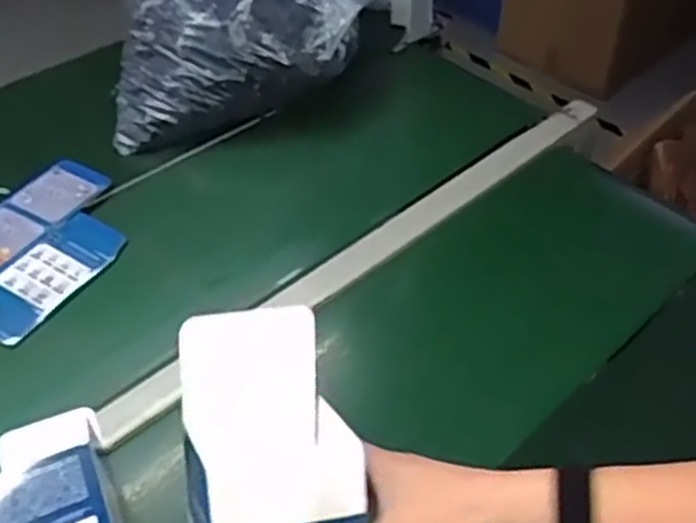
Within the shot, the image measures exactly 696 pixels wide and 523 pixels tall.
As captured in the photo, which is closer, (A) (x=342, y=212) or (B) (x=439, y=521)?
(B) (x=439, y=521)

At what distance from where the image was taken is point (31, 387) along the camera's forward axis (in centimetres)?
73.2

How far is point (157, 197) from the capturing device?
3.176 feet

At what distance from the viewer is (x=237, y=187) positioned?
42.85 inches

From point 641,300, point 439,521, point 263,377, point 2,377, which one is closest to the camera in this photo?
point 439,521

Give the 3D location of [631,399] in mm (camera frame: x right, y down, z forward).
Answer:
(301, 147, 809)

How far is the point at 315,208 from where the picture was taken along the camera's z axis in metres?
1.133

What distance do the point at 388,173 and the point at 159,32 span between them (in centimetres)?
36.9

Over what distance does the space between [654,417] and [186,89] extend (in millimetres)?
635

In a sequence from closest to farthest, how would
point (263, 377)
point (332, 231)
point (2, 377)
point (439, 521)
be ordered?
point (439, 521) < point (263, 377) < point (2, 377) < point (332, 231)

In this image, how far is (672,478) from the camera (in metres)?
0.403

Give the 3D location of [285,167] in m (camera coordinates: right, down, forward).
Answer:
(-0.085, -0.131, 1.089)

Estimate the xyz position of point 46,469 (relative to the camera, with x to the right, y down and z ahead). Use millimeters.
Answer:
(-218, 151, 586)

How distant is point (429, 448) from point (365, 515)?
45.0cm

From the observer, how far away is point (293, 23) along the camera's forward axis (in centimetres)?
93.1

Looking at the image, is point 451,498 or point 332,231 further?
point 332,231

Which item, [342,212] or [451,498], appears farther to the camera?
[342,212]

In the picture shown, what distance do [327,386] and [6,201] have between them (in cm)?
40.2

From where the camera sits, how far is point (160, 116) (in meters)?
0.925

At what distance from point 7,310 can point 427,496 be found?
523mm

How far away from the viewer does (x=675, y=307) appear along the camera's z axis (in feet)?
2.655

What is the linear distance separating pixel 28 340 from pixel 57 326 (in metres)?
0.028

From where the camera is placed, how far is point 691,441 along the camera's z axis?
805mm
